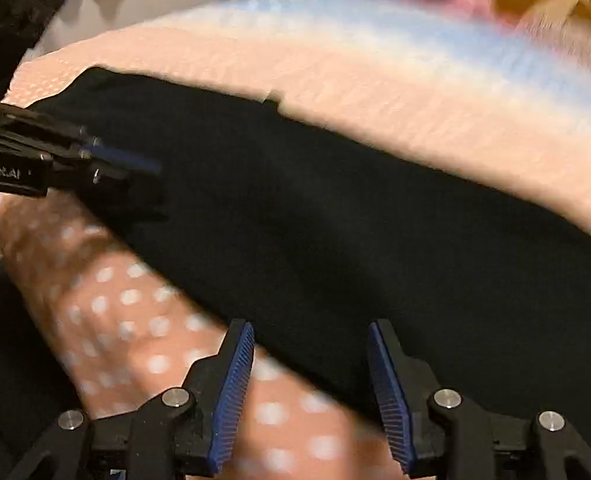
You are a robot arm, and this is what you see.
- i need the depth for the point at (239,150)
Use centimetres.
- It's 23 centimetres away.
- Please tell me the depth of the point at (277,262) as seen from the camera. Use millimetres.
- The depth is 176 millimetres.
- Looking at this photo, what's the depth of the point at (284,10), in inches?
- It's 28 inches away.
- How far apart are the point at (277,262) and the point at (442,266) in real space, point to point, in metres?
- Just about 0.08 metres.
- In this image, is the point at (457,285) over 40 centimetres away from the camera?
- no
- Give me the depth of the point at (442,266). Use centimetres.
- Depth: 17 centimetres.
